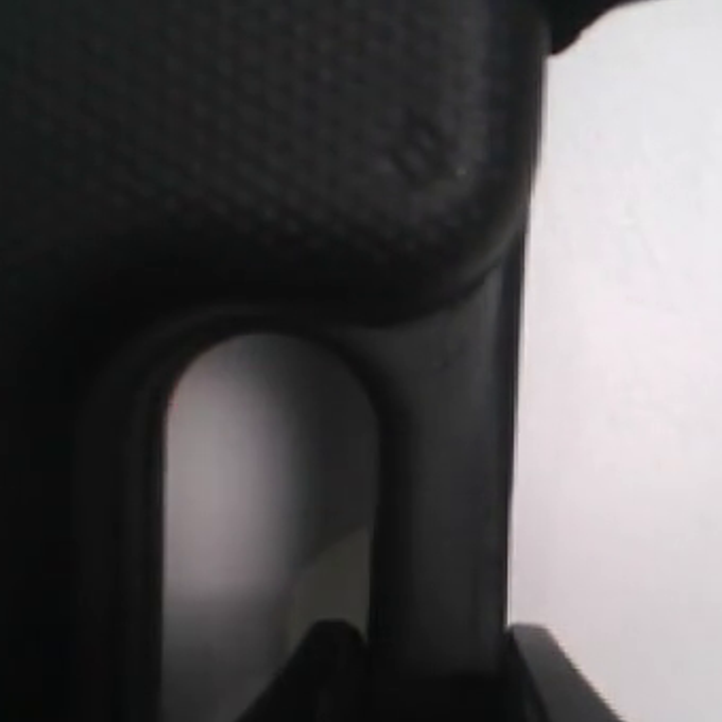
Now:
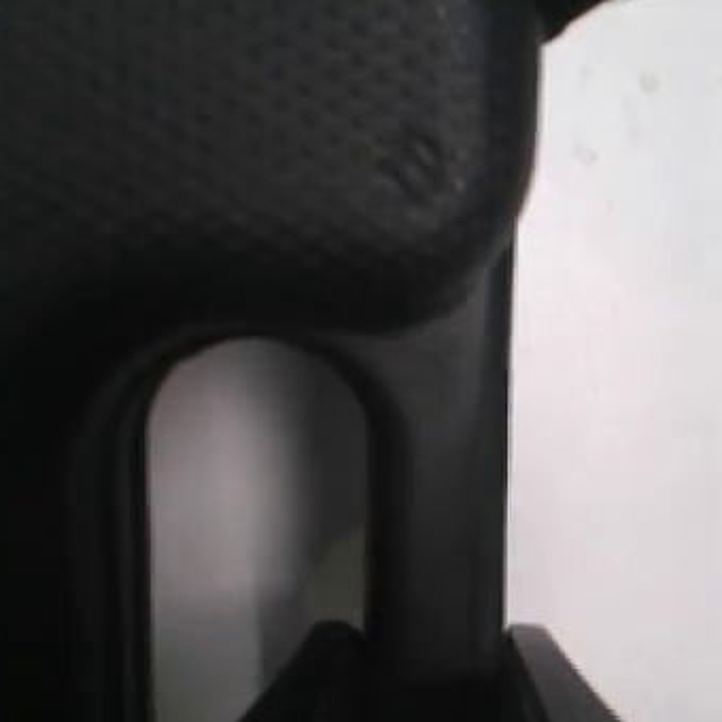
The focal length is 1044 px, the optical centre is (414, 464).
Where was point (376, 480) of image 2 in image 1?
moved
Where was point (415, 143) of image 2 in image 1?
moved
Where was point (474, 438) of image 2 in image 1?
moved
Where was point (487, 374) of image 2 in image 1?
moved
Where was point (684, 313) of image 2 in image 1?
out of view
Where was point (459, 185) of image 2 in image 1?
moved
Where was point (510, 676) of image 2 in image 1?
on the gripper
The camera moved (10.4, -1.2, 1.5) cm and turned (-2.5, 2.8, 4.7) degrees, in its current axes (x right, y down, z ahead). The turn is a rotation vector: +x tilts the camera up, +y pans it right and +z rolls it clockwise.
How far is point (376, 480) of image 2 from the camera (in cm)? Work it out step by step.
Match in image 1: it moved, so can't triangulate
Depth by eye ~ 10.3 cm
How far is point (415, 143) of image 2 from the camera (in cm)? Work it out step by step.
Match in image 1: it moved, so can't triangulate
Depth by eye ~ 8.7 cm
